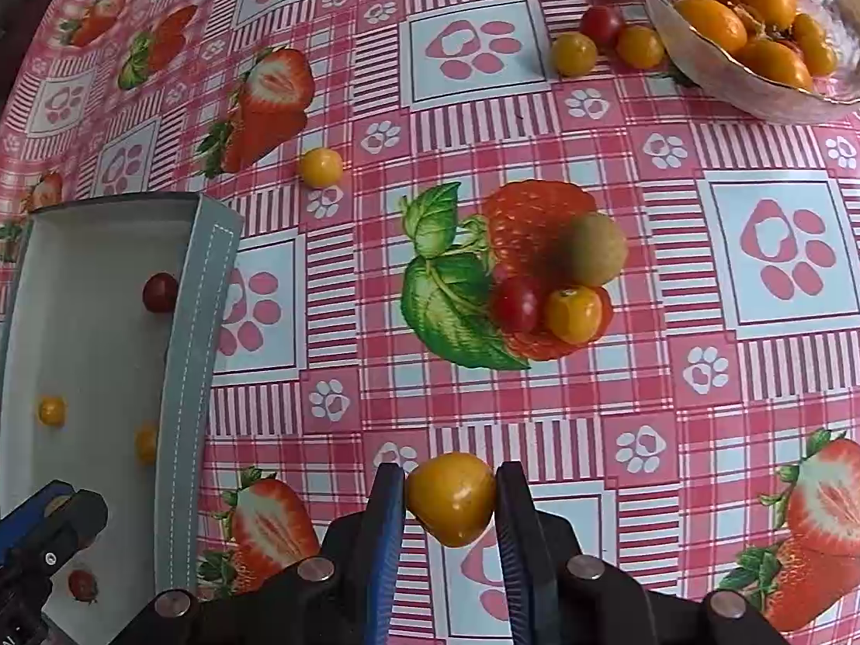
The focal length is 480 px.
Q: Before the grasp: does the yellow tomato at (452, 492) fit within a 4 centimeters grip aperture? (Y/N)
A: Y
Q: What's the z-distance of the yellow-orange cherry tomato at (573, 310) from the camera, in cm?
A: 16.6 centimeters
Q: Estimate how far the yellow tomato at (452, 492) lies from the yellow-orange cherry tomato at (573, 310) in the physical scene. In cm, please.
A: 8.4 centimeters
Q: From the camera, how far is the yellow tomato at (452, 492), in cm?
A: 11.5 centimeters
